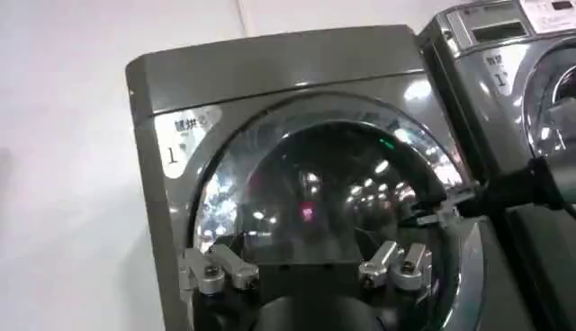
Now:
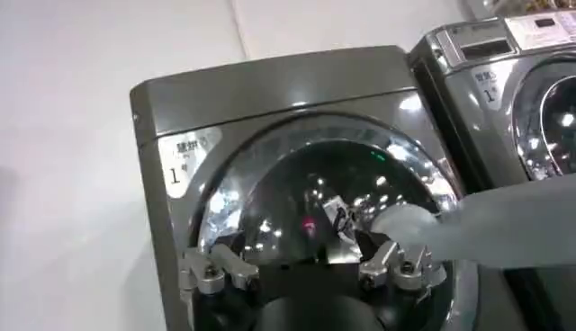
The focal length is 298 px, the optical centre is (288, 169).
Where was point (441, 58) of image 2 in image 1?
[451, 41]
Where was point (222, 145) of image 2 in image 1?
[222, 124]
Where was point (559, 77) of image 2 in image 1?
[572, 64]
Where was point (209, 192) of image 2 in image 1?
[207, 174]
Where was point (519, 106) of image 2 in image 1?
[531, 92]
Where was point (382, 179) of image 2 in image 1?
[385, 164]
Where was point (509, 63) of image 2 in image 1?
[523, 47]
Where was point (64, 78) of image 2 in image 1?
[59, 56]
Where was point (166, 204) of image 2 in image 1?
[163, 187]
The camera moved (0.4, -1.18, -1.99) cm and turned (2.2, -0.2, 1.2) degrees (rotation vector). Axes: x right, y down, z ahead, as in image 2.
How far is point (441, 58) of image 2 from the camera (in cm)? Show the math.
In image 1: (451, 41)
Lens distortion: small
Without the rotation = (451, 41) rotated by (-2.2, 0.2, -1.2) degrees = (447, 51)
Parallax in y = 51 - 58 = -7 px, too small to triangulate
Estimated depth ≈ 69.6 cm
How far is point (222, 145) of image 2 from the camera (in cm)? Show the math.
In image 1: (222, 124)
Lens distortion: small
Without the rotation = (222, 124) rotated by (-2.2, 0.2, -1.2) degrees = (223, 137)
Parallax in y = 137 - 145 = -8 px, too small to triangulate
Estimated depth ≈ 53.8 cm
